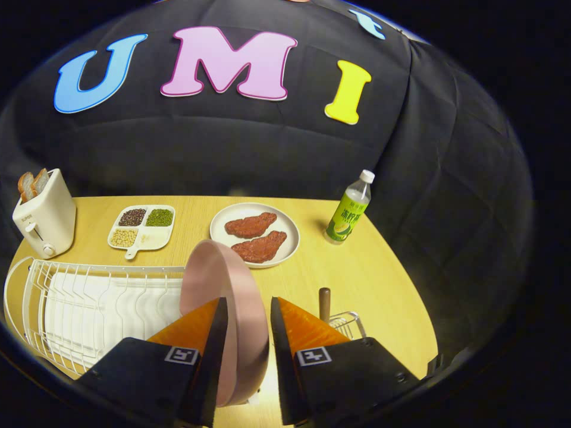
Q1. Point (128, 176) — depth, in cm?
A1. 42.5 cm

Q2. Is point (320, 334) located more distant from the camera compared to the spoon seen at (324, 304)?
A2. Nope

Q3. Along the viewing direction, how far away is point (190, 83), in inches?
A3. 12.9 in

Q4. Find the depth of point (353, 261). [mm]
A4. 433 mm

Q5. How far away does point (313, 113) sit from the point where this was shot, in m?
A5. 0.517 m

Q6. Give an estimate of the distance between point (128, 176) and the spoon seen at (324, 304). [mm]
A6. 606 mm

